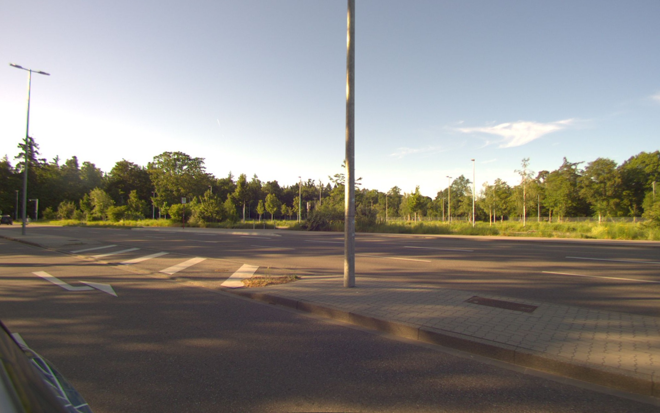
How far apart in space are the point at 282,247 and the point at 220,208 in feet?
101

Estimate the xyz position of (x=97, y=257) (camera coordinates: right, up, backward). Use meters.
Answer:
(-8.15, -1.83, -12.30)

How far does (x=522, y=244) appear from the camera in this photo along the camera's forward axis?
16.0 m

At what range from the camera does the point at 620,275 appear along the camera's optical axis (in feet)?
25.3

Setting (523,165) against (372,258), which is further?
(523,165)

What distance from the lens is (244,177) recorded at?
40.4m

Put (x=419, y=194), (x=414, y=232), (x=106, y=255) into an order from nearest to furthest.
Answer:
1. (x=106, y=255)
2. (x=414, y=232)
3. (x=419, y=194)

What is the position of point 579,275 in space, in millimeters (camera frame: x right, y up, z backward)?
(5829, -1551, -7859)

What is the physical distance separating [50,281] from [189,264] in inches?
131

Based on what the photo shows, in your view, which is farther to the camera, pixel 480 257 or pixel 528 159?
pixel 528 159

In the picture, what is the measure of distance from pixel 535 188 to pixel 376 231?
21619 millimetres

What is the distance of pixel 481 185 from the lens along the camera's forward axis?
2162 inches

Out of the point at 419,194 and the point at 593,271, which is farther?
the point at 419,194

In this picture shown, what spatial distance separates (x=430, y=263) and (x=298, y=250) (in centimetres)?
601

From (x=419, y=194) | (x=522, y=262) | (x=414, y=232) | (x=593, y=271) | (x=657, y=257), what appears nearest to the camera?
(x=593, y=271)

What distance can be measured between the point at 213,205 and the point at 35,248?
2685cm

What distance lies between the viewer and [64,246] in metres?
16.9

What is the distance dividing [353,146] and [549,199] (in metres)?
70.2

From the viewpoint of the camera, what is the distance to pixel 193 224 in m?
43.8

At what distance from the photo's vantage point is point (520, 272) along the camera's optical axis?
8.21 m

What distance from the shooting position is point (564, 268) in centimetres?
875

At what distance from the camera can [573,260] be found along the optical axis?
1007 cm

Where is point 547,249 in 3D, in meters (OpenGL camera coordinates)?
(9.04, -1.73, -13.91)
